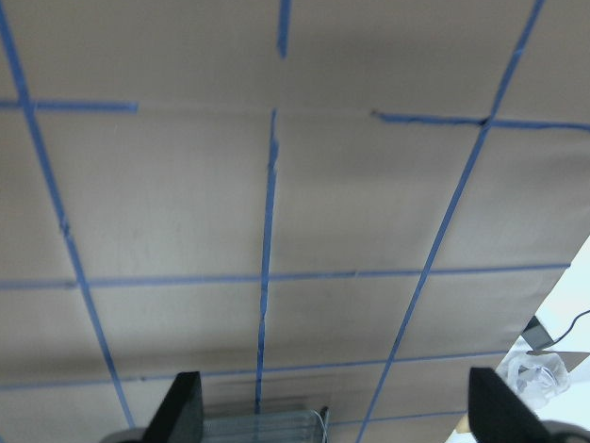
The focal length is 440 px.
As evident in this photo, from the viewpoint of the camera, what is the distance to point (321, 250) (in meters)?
0.558

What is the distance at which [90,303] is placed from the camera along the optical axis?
56.2cm

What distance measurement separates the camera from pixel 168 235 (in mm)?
509

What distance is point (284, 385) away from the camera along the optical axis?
75.0cm

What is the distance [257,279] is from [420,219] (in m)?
0.224

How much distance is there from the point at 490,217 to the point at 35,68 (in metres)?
0.527

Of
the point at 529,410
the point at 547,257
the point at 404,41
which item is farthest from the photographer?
the point at 547,257

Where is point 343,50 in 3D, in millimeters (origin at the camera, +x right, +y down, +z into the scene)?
(44, -155, 393)

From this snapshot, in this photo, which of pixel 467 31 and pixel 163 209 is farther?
pixel 163 209

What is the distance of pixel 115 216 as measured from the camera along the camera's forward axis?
1.580ft

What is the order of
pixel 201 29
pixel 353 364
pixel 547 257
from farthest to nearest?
1. pixel 353 364
2. pixel 547 257
3. pixel 201 29

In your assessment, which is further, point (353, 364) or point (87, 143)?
point (353, 364)

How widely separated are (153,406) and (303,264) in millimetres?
393

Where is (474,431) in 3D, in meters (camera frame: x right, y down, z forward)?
(0.058, 0.068, 0.140)

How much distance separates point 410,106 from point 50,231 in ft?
1.343

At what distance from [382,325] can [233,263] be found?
27.4cm

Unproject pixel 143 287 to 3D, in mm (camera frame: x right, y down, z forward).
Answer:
(-192, 83, 557)

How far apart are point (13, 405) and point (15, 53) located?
0.576 metres

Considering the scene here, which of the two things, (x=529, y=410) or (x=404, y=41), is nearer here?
(x=529, y=410)

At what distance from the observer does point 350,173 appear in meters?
0.486

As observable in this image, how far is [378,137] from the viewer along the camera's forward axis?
1.505 ft

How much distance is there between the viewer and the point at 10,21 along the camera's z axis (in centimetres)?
34.5

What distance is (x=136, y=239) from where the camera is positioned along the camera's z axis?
0.507 metres
